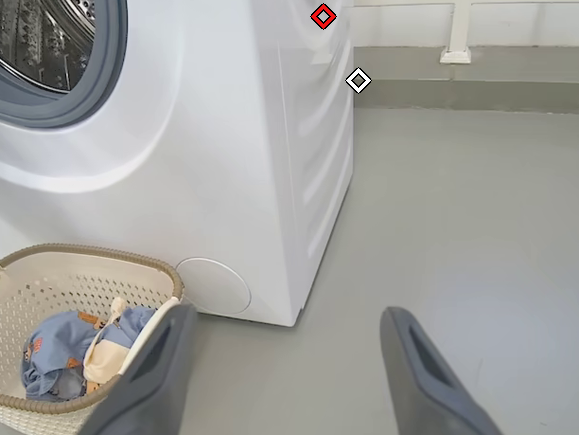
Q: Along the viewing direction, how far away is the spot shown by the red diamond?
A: Roughly 56.6 cm.
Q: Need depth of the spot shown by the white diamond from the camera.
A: Roughly 116.2 cm.
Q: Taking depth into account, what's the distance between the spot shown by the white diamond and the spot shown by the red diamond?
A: Roughly 61.7 cm.
